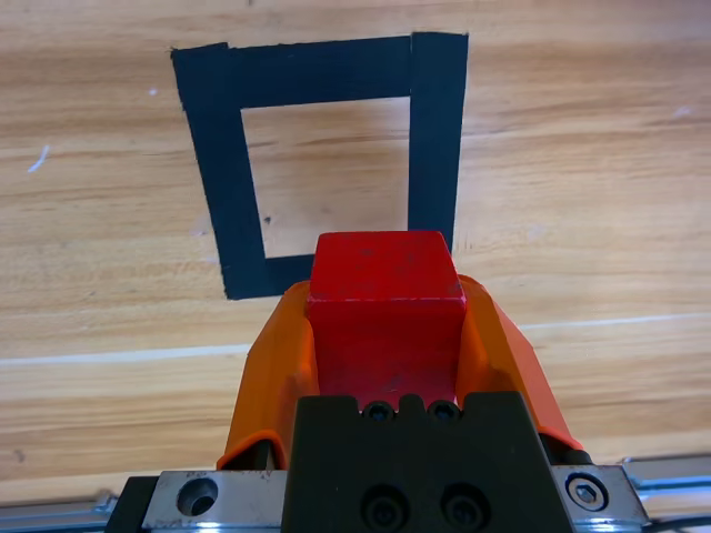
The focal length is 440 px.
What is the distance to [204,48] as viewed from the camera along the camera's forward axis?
14.8 cm

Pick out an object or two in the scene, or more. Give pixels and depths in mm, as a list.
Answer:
- red cube (386, 298): 109 mm
- tape square (223, 179): 172 mm

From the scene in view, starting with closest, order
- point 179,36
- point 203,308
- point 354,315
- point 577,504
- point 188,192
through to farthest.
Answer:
point 577,504 → point 354,315 → point 179,36 → point 188,192 → point 203,308

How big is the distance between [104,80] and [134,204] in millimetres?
47

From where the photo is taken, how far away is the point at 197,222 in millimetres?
181

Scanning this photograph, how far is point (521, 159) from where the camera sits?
173mm

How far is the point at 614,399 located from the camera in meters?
0.247

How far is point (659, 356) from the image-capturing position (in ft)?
0.760

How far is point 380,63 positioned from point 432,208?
0.060 m

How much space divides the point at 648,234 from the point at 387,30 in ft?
0.473

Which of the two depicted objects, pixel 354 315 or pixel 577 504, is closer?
pixel 577 504

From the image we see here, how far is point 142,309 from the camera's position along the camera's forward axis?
0.201 meters

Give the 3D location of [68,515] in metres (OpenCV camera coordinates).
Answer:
(-0.174, 0.150, 0.263)

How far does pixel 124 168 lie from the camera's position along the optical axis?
16.8cm

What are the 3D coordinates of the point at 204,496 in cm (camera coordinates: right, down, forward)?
(-2.6, 4.0, 7.6)

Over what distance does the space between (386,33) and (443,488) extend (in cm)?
14.2

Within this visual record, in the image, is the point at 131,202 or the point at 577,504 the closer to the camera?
the point at 577,504

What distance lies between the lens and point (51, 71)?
0.492 feet
